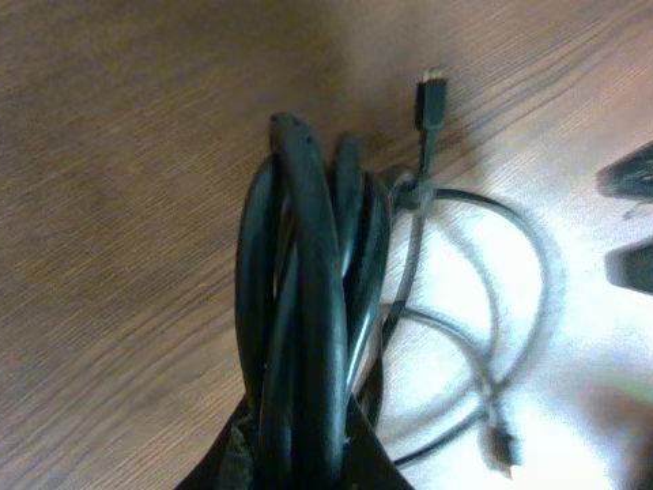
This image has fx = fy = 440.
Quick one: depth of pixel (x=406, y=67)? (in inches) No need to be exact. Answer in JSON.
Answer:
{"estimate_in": 10}
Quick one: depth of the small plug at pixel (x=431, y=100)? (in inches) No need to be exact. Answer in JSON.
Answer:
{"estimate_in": 10}
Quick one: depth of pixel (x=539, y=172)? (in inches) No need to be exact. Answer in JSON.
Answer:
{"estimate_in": 12}
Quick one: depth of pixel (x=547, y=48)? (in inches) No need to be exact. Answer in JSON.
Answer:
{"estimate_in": 12}
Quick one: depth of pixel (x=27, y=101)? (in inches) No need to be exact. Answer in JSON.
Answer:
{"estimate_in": 7}
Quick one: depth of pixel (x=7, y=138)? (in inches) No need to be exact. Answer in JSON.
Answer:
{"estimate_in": 7}
